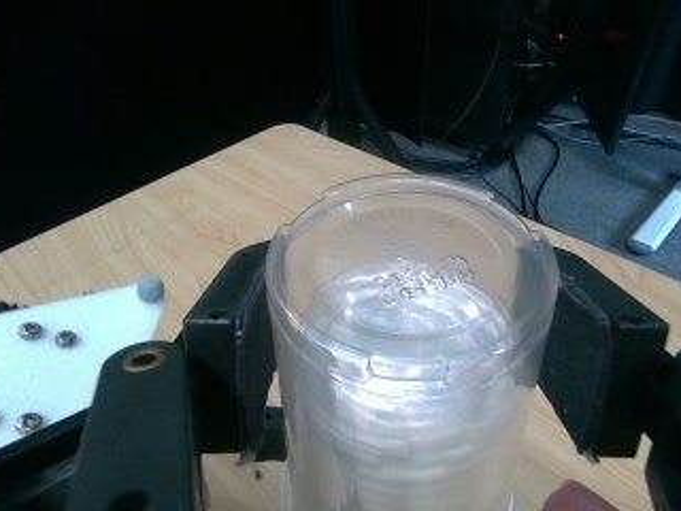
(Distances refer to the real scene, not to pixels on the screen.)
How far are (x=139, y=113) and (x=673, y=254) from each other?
145.1 centimetres

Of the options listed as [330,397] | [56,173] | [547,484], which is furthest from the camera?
[56,173]

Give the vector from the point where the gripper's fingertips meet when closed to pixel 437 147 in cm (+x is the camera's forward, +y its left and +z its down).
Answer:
(156.5, -34.1, -39.9)

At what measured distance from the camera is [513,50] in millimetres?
1357

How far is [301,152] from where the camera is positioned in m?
0.543

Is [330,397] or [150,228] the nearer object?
[330,397]

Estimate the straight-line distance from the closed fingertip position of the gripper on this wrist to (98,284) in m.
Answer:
0.350

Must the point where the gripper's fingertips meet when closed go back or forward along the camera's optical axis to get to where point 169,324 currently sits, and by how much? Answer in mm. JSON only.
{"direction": "forward", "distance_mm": 237}

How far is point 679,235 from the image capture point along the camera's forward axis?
1.282 m

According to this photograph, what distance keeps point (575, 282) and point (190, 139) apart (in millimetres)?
1343

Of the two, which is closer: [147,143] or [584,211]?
[147,143]

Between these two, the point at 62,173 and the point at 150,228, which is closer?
the point at 150,228

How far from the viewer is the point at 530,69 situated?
5.112 feet

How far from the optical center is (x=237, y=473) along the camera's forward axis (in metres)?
0.261

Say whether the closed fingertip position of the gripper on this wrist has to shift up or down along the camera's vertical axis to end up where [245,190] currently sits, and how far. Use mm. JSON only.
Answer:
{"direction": "up", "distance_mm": 74}

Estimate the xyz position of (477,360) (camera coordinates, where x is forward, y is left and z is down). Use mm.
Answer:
(70, -21, 16)

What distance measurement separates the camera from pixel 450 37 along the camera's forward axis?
1353mm

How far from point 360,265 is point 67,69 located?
116.3 cm

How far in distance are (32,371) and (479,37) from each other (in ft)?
4.803

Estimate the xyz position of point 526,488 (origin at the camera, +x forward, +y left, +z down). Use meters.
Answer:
(0.243, -0.100, 0.125)

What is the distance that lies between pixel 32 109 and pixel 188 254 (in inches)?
32.85

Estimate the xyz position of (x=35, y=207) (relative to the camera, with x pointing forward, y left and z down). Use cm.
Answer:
(108.7, 70.7, -11.1)

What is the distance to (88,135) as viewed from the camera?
1095 millimetres

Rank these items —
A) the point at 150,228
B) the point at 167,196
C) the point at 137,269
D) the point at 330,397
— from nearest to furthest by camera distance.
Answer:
the point at 330,397 < the point at 137,269 < the point at 150,228 < the point at 167,196

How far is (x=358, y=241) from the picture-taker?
0.289 feet

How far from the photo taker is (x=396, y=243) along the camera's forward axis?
87 millimetres

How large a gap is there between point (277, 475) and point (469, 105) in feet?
4.627
